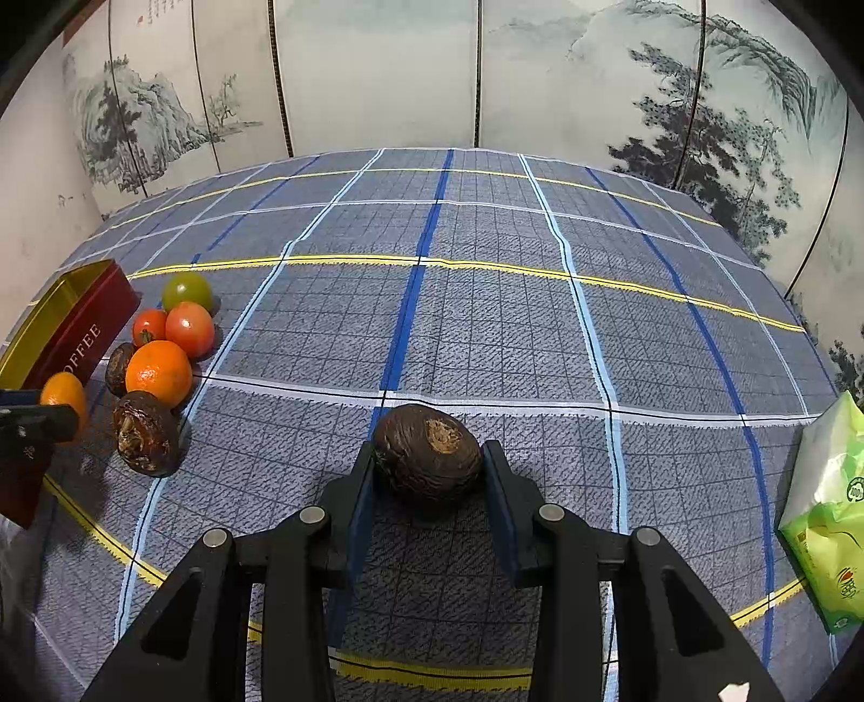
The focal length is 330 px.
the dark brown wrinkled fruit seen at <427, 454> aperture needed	0.038 m
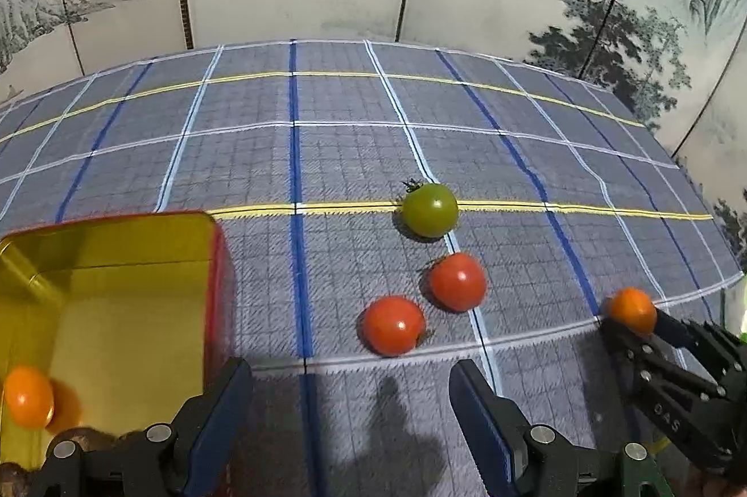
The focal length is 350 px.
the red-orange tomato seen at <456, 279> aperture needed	0.032 m
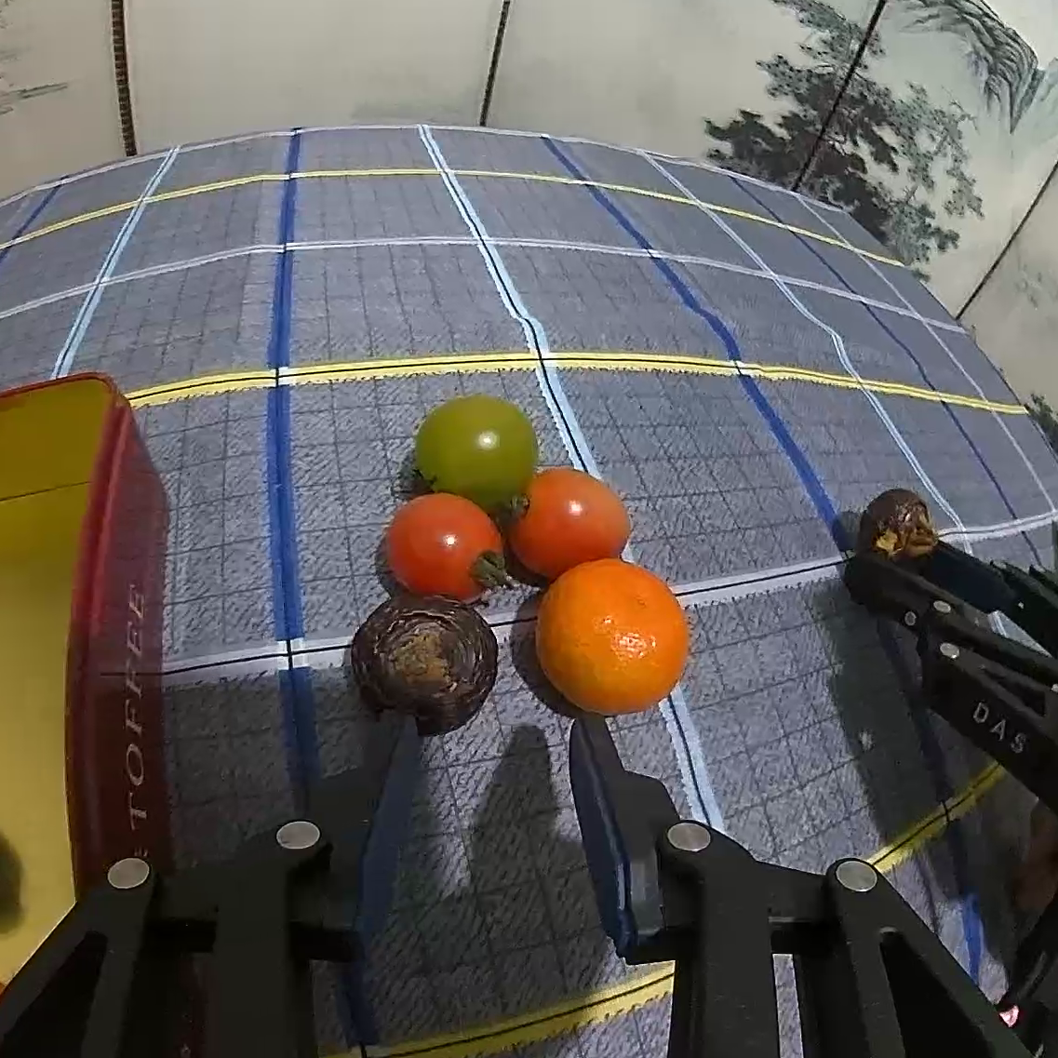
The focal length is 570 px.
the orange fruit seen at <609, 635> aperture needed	0.038 m
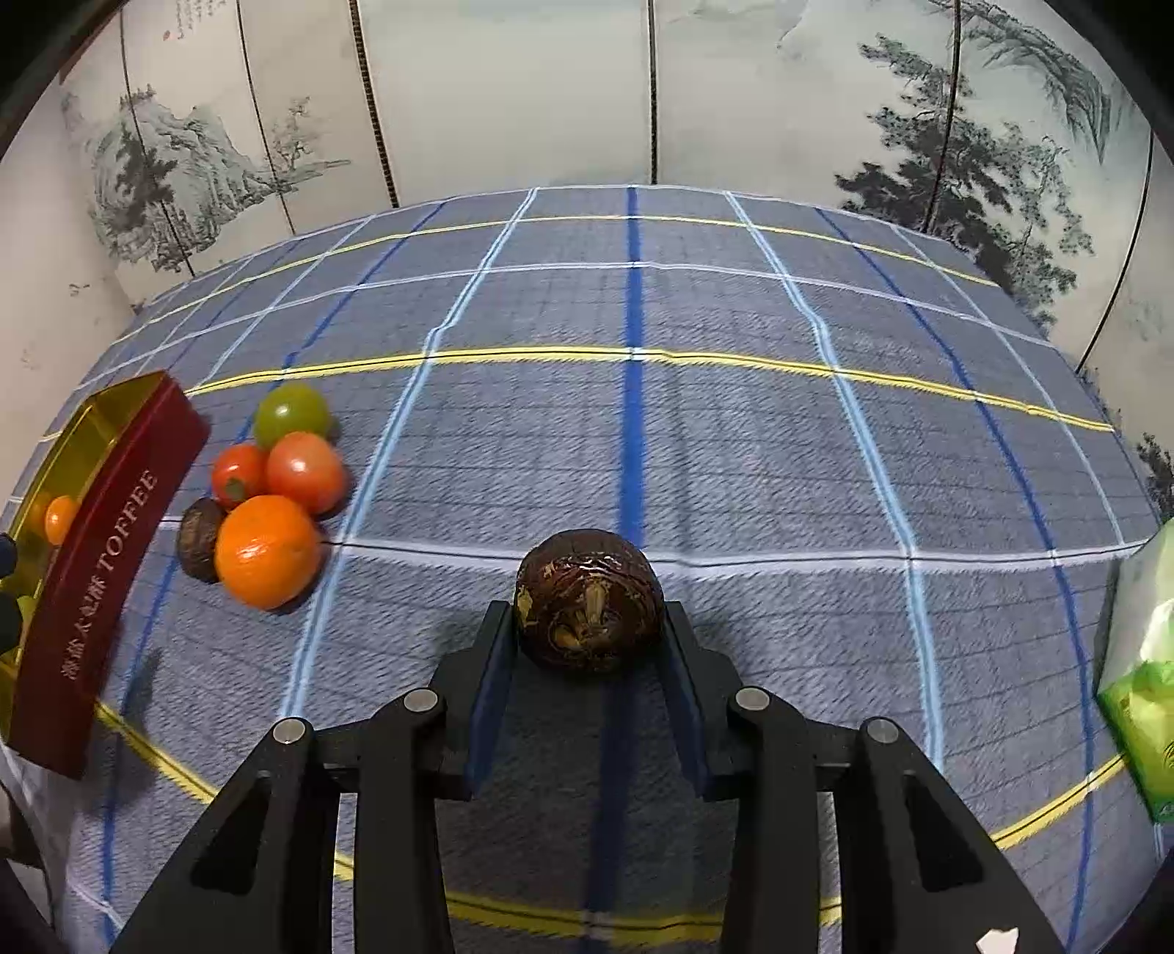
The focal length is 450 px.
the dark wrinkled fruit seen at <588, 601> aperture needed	0.036 m
